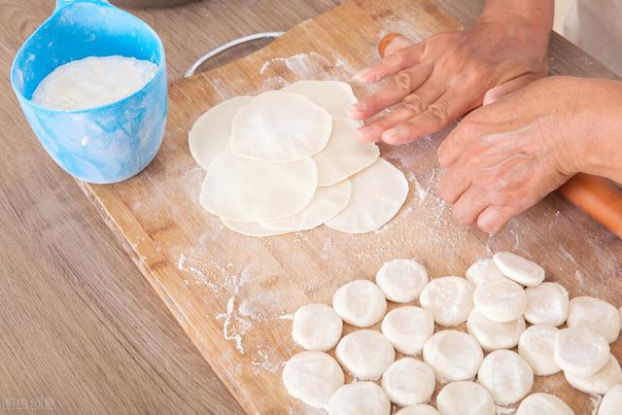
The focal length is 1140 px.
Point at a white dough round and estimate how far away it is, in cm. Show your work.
Pixel: (257, 188)
Opposite edges: (201, 190), (316, 186)
Span in the image = √((316 - 201)² + (190 - 186)²) = 115 px
Real span ≈ 9.4 cm
Depth = focal length × real span / span in the image = 1140 × 9.4 / 115 = 93.2 cm
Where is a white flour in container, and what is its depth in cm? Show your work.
Pixel: (92, 82)
Opposite edges: (32, 95), (156, 68)
Span in the image = √((156 - 32)² + (95 - 68)²) = 127 px
Real span ≈ 10.4 cm
Depth = focal length × real span / span in the image = 1140 × 10.4 / 127 = 93.4 cm
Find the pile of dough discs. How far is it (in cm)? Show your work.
Pixel: (293, 162)
Opposite edges: (189, 141), (406, 188)
Span in the image = √((406 - 189)² + (188 - 141)²) = 222 px
Real span ≈ 18.6 cm
Depth = focal length × real span / span in the image = 1140 × 18.6 / 222 = 95.5 cm
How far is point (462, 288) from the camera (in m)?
0.88
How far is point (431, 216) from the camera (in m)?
0.93
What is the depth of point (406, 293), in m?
0.87
